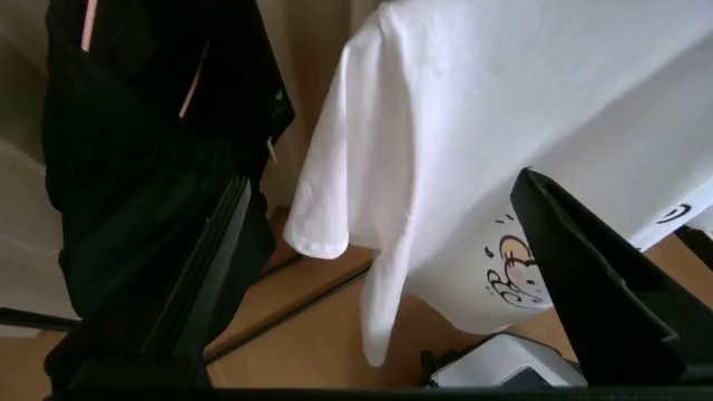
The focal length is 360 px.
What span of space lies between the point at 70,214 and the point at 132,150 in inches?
2.36

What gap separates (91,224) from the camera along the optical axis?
253 millimetres

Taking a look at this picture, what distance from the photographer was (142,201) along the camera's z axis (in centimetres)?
27.7

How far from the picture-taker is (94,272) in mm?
250

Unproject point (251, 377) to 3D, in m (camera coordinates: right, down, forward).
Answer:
(-0.319, 0.560, 1.128)

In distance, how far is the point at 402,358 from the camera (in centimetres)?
112.5

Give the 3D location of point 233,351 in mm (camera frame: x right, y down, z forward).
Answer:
(-385, 493, 1160)

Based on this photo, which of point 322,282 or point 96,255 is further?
point 322,282

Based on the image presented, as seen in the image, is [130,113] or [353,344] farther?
[353,344]

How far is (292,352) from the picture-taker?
1156mm

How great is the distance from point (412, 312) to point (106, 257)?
1057mm

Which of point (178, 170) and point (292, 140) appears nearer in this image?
point (178, 170)

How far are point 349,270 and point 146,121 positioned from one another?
1046 millimetres

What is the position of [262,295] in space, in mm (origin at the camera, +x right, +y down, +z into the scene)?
(-307, 328, 1227)

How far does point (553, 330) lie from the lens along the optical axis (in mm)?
1166

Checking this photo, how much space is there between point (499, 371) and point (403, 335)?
1.043 feet

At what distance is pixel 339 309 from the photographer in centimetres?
121.1

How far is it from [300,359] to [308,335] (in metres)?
0.074

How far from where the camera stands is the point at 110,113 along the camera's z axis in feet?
0.828

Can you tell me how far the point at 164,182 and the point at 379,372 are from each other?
1.006 meters

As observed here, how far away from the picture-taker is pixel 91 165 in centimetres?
25.2
